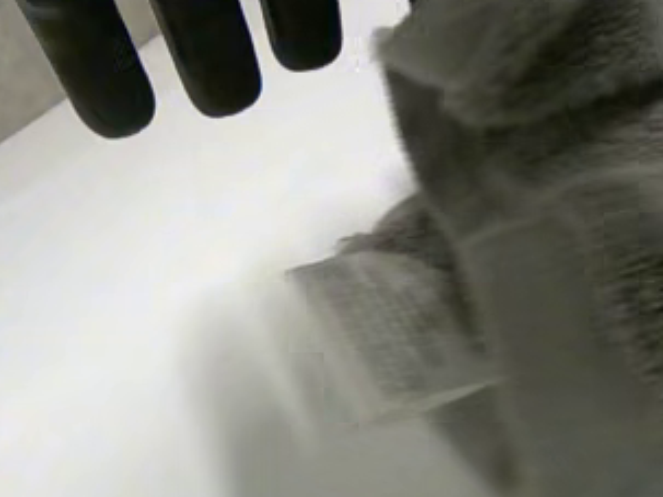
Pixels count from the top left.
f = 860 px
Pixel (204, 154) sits 40.8cm from the camera.
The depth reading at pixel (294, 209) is 31.8cm.
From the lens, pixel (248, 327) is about 27.2cm away.
